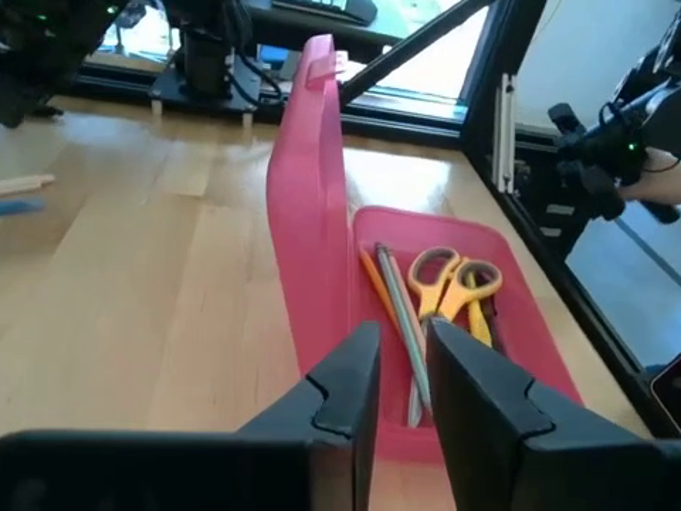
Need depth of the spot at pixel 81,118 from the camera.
about 51 cm
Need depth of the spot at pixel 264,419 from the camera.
about 6 cm
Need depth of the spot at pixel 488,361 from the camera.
about 8 cm
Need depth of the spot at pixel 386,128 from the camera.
about 62 cm
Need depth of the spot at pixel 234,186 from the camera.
about 46 cm
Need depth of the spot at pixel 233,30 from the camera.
about 52 cm
